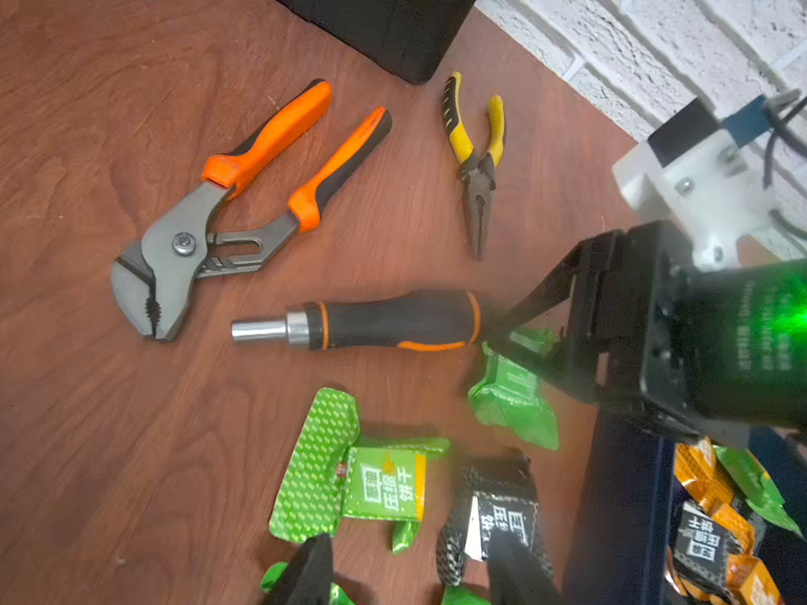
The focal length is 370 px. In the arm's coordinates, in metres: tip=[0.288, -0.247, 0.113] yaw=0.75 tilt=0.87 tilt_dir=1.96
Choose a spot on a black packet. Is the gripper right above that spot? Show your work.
Black packet: at (498, 510)
Going straight down, the gripper lands at: (341, 512)
Offset right in the image ≈ 0.079 m
Offset up in the image ≈ -0.001 m
Image right, in the arm's axes = (cos(yaw), sin(yaw)) = (cos(0.75), sin(0.75)) = (0.732, 0.682)
Image up, in the arm's axes = (-sin(yaw), cos(yaw)) = (-0.682, 0.732)
Move = offset right · image right + offset up · image up = 0.079 · (0.732, 0.682) + (-0.001) · (-0.682, 0.732) = (0.059, 0.053) m
Goal = tip + move = (0.288, -0.247) + (0.059, 0.053) = (0.347, -0.194) m
Length of the move = √(0.059² + 0.053²) = 0.079 m
Lined up (within 0.02 m)? 0.079 ≥ 0.02, so no
